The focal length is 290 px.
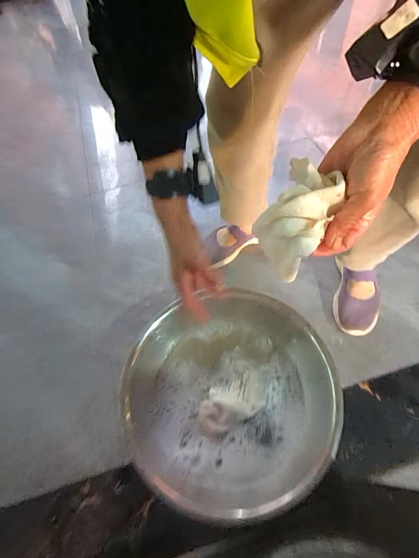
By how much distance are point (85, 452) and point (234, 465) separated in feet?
0.976

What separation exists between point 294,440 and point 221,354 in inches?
8.40

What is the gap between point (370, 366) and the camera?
0.629 meters

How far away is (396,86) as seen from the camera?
250mm

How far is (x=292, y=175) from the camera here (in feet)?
1.038

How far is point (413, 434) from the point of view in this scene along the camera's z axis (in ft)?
1.848

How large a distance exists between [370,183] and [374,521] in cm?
55.0

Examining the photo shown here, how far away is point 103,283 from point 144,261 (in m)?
0.127

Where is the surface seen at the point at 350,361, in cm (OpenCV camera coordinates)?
(30.8, 18.1, 63.9)

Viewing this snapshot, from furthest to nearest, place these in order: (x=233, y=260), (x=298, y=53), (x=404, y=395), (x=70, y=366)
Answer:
(x=233, y=260), (x=70, y=366), (x=404, y=395), (x=298, y=53)

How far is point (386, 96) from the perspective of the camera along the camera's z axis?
0.254 m

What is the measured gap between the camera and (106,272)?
823mm

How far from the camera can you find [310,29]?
15.03 inches

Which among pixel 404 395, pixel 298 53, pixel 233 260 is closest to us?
pixel 298 53

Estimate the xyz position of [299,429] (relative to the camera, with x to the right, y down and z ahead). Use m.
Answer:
(0.170, 0.284, 0.551)

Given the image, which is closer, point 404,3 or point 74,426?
point 404,3

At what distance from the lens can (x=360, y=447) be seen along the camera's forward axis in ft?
1.825

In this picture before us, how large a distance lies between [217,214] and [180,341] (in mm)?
348

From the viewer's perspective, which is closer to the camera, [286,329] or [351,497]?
[351,497]

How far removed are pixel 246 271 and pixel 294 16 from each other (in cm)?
51.8

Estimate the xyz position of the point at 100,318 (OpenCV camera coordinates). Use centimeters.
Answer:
(-27.9, 10.1, 74.9)

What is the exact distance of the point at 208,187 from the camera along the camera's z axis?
0.390 m

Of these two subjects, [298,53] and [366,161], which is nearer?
[366,161]
